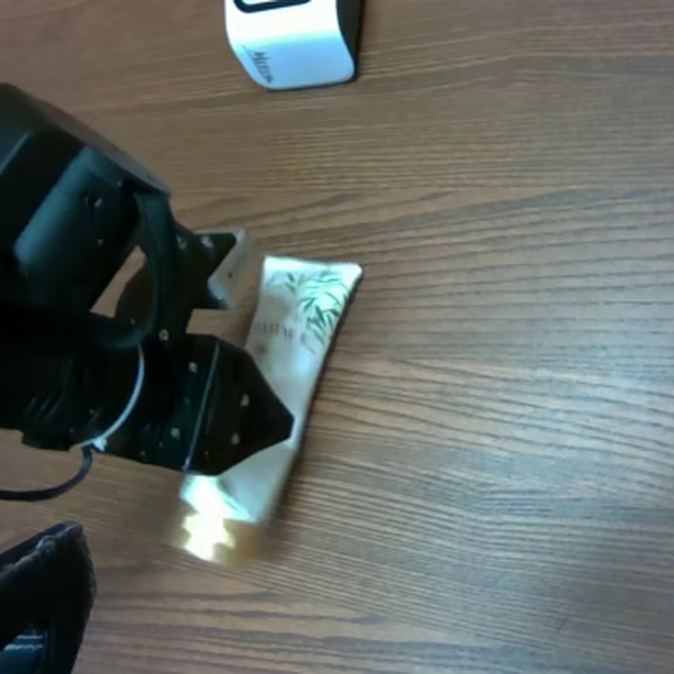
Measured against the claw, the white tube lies left.
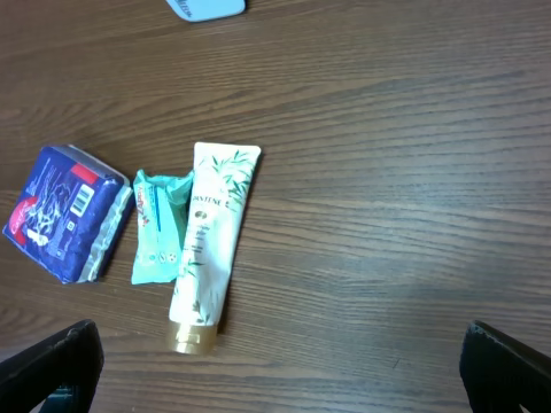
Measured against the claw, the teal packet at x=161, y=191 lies left.
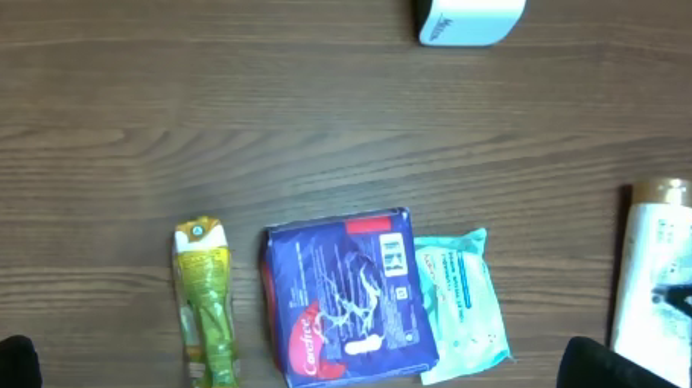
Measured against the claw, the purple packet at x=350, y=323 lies right.
